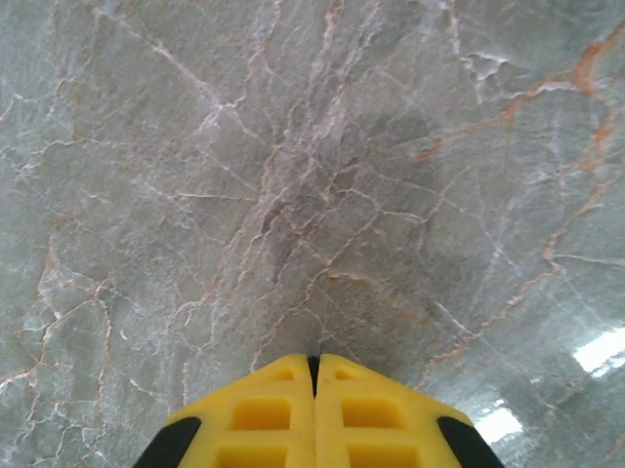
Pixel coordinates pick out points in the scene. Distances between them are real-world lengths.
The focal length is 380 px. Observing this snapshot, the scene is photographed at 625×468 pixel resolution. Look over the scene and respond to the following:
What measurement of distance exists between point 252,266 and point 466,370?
0.06 m

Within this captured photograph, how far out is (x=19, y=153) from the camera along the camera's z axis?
99 mm

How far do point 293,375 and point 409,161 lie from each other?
0.05 metres

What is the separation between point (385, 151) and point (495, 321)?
0.05 m

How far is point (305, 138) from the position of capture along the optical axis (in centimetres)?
8.8

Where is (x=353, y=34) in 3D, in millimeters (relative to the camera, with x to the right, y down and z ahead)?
(8, -43, 83)

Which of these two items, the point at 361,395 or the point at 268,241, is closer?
the point at 361,395

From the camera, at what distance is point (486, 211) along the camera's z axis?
0.280ft

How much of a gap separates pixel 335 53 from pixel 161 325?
3.20 inches

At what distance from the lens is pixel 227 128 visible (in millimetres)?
91

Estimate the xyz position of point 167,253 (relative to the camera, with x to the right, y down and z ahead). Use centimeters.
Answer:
(-3.8, 0.6, 9.8)

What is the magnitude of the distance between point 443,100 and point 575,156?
30 mm

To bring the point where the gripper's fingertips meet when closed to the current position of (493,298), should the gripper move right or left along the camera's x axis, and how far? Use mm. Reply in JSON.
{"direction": "right", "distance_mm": 41}

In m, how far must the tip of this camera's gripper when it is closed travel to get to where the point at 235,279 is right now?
0.03

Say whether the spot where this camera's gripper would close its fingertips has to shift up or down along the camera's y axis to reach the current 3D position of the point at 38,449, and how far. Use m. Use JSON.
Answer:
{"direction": "down", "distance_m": 0.031}

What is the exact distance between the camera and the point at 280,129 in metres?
0.09

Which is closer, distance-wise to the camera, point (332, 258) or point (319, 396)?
point (319, 396)

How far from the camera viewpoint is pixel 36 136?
98 mm

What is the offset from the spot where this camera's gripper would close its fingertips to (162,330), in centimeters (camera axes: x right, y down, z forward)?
(-4.2, -0.9, 0.9)

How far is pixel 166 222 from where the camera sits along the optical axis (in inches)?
3.81

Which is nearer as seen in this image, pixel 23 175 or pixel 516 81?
pixel 516 81

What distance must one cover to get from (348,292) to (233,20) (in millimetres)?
69

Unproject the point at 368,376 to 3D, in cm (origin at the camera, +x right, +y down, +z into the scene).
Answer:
(1.1, 3.0, 7.8)

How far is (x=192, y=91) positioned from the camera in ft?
0.30

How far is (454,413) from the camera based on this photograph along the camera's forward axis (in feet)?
0.21
